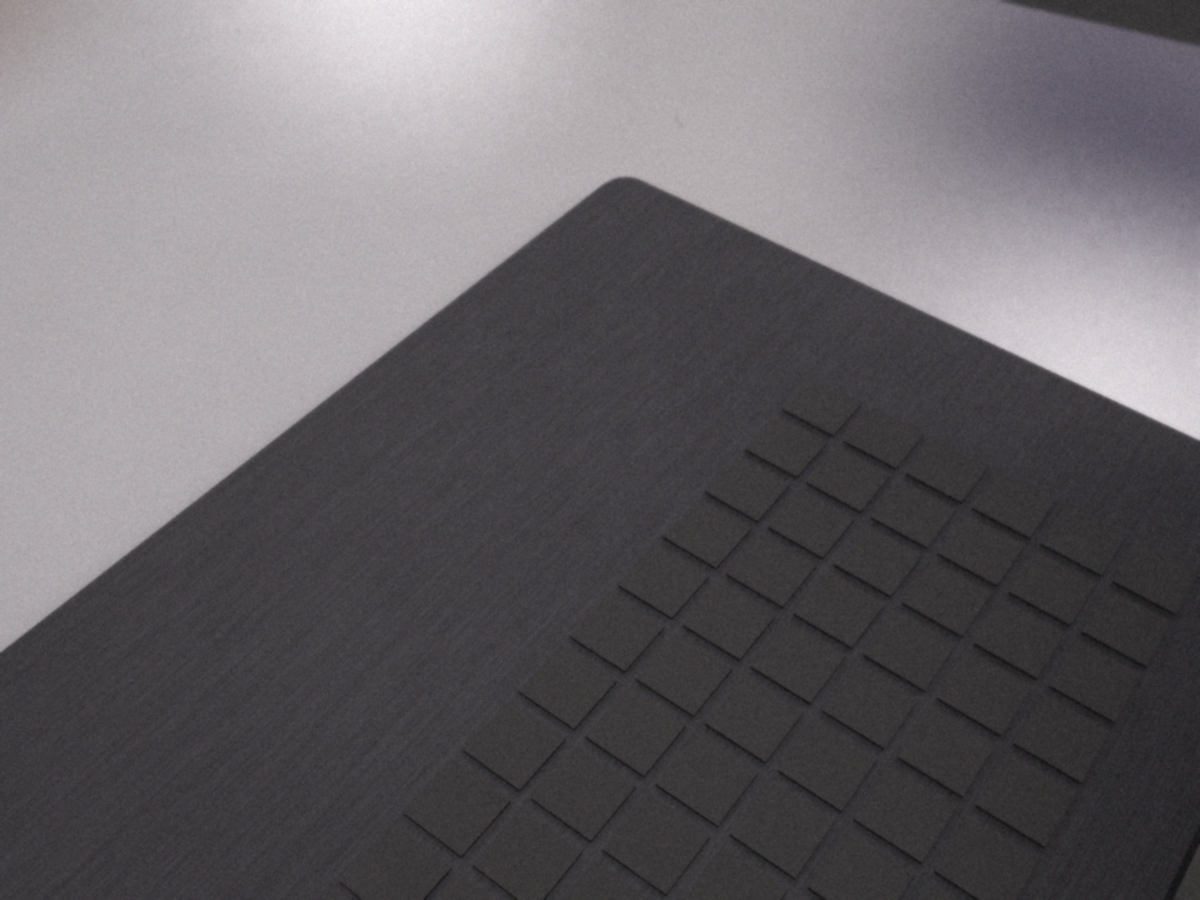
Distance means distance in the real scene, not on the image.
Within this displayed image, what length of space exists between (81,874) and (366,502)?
0.361ft

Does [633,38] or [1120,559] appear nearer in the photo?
[1120,559]

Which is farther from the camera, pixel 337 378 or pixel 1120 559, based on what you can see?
pixel 337 378

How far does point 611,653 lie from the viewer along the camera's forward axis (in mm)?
312

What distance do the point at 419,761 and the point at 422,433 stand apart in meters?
0.098

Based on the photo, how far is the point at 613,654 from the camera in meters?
0.312

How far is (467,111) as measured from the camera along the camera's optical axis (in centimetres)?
48.3

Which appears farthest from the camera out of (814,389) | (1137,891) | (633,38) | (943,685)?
(633,38)

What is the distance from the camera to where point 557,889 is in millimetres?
274

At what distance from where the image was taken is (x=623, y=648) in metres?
0.313

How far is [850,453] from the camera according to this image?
357mm

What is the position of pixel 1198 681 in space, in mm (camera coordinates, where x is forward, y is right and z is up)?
(313, 139, -54)

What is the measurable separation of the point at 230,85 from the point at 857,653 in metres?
0.317

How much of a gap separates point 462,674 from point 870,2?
1.183 ft

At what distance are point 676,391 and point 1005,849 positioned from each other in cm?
14.9

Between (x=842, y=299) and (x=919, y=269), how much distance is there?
44 mm

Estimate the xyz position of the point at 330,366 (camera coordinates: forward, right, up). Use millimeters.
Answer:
(392, -78, 24)

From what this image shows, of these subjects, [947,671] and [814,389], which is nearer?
[947,671]

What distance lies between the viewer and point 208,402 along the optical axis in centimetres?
38.1

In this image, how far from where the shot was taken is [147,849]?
277 mm

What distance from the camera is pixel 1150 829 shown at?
0.287 m

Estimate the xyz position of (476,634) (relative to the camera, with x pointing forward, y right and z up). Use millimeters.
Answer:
(315, -29, -43)

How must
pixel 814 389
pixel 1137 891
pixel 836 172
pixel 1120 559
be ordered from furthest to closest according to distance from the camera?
pixel 836 172, pixel 814 389, pixel 1120 559, pixel 1137 891
